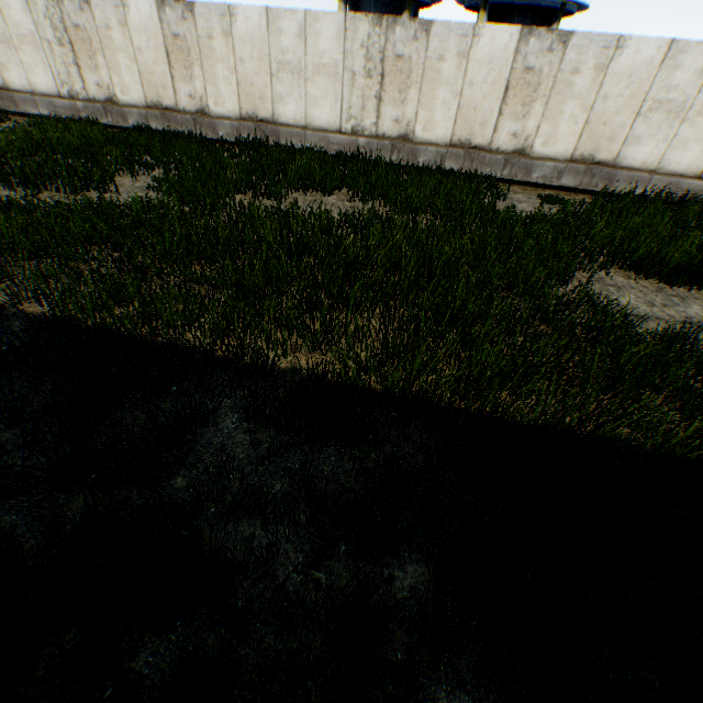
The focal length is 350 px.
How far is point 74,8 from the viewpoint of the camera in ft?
38.0

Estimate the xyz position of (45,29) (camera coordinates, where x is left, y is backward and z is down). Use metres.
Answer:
(10.57, -12.14, -11.14)

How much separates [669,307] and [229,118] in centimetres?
1390

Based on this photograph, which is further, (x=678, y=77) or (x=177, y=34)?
(x=177, y=34)

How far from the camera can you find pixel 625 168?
10.7 meters

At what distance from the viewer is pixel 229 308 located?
438 centimetres

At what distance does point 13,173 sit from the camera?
812cm

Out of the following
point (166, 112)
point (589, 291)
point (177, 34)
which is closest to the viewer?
point (589, 291)

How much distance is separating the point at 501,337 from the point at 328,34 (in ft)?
38.4

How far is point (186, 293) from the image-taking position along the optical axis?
453 centimetres

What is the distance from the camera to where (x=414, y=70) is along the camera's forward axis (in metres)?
10.5

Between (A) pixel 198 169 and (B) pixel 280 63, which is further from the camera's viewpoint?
(B) pixel 280 63

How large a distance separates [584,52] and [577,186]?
342 centimetres

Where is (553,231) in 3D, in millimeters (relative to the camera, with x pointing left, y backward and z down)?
(-4045, -7055, -2414)

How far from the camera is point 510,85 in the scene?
10180 millimetres

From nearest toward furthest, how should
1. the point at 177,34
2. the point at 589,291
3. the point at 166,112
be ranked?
the point at 589,291 < the point at 177,34 < the point at 166,112

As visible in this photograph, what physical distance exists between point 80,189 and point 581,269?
10440 mm

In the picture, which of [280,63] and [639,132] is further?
[280,63]

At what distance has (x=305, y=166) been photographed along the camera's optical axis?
31.6ft

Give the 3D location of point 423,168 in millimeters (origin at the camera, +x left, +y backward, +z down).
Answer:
(-2328, -11375, -5919)

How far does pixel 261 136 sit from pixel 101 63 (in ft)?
20.1

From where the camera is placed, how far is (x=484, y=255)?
6.20 meters

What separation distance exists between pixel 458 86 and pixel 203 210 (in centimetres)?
879
